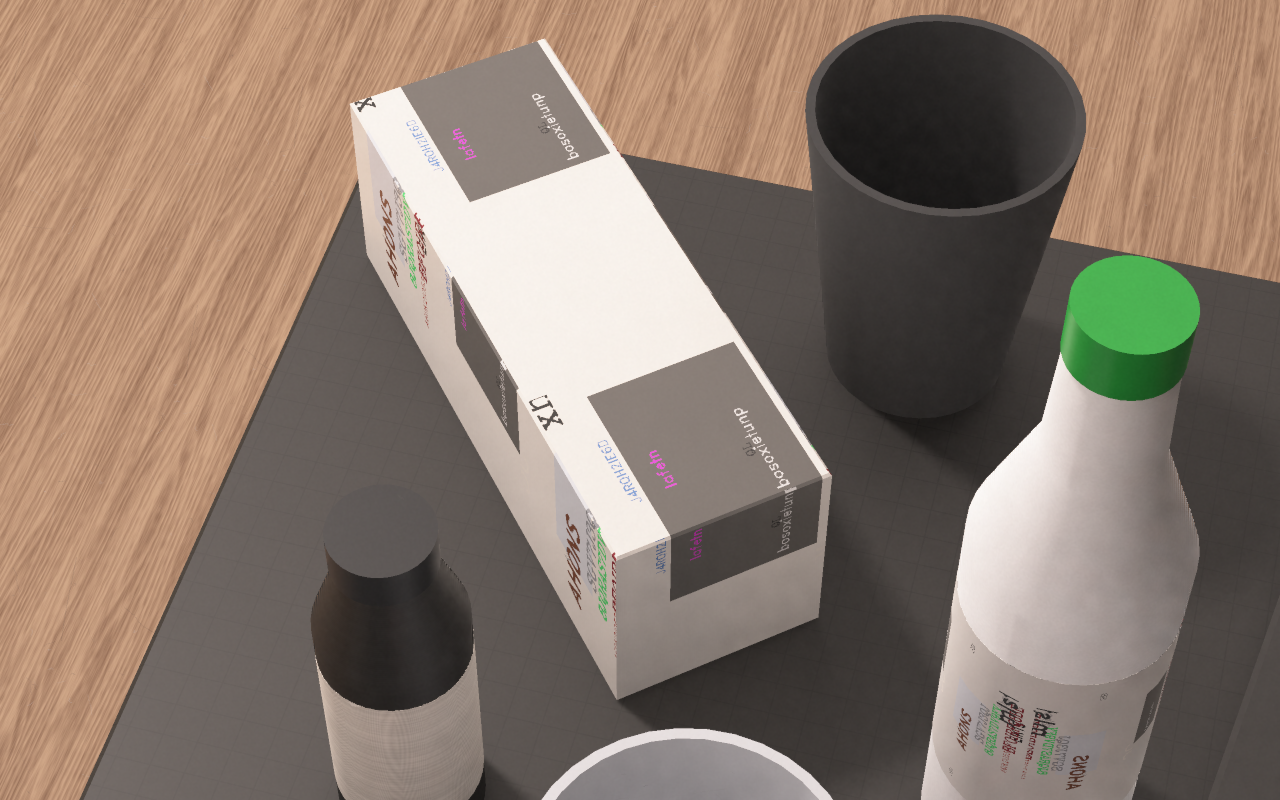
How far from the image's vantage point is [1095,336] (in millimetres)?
625

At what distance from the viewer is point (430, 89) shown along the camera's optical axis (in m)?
0.890

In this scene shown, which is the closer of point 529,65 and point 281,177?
point 529,65

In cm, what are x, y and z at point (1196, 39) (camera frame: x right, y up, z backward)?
(40.1, 26.0, -197.1)

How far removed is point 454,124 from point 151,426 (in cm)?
91.2

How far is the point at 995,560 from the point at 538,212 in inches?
9.02

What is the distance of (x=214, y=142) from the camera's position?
6.249 feet

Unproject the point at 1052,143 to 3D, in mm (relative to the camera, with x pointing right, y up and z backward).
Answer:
(129, 80, -855)

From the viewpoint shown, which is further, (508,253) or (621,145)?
(621,145)

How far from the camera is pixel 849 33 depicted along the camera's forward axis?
197.3 cm

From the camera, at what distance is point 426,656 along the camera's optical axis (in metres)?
0.729

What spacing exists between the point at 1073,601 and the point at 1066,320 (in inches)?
3.25

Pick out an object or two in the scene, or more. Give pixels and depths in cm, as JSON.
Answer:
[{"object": "bottle", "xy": [1075, 562], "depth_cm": 67.4}]

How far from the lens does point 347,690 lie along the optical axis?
2.422 ft

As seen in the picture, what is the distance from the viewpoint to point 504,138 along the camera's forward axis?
877 mm

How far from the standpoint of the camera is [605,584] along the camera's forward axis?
31.35 inches

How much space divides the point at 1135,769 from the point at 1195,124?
1222 mm

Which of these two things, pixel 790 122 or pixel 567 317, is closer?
pixel 567 317
